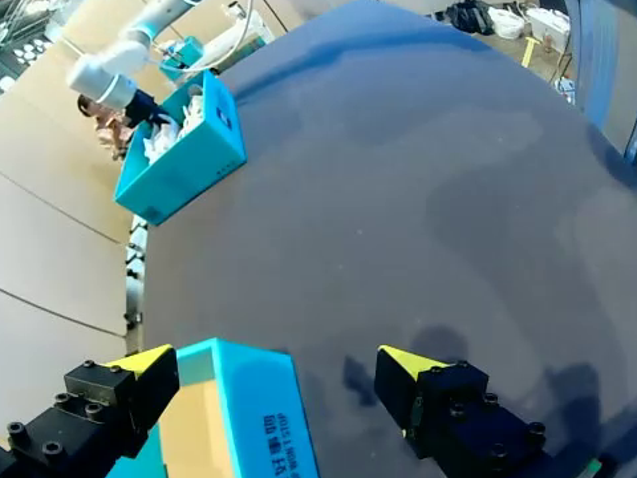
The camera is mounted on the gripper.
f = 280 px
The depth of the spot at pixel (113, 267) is 1712 millimetres.
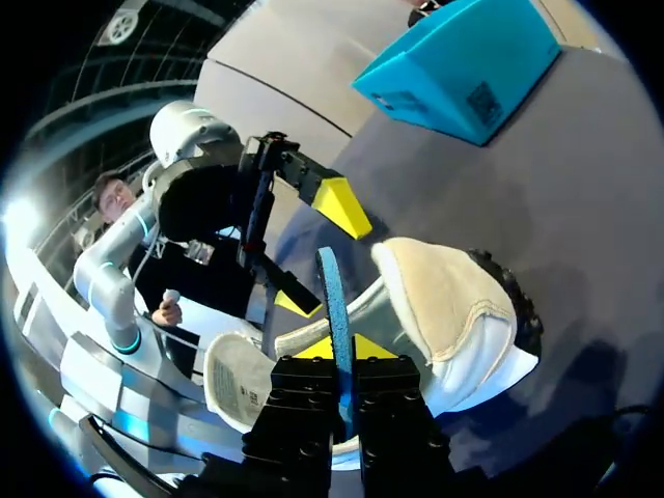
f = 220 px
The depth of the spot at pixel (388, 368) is 78 millimetres.
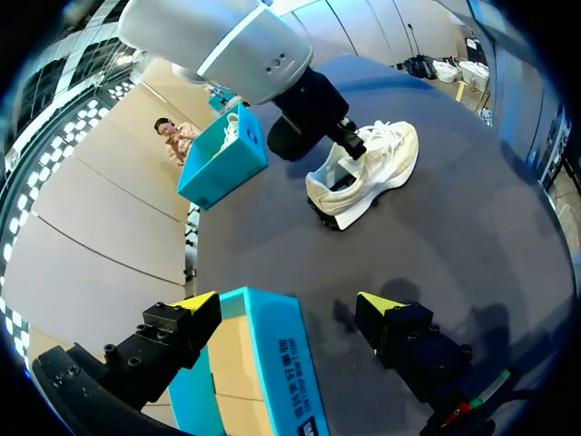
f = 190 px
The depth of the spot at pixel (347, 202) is 327 millimetres.
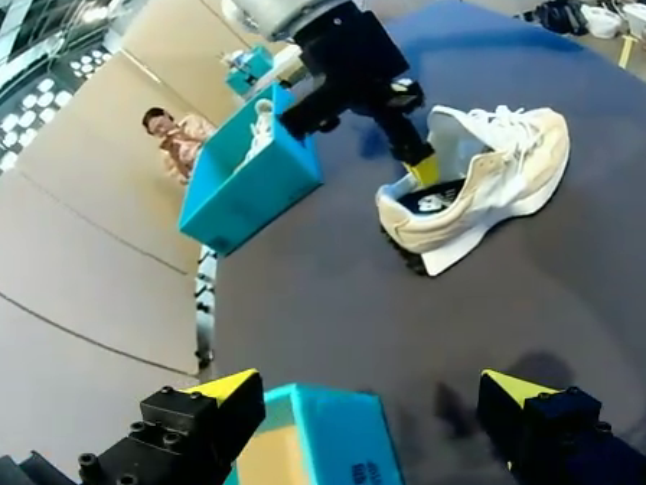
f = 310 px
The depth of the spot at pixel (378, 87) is 217 millimetres.
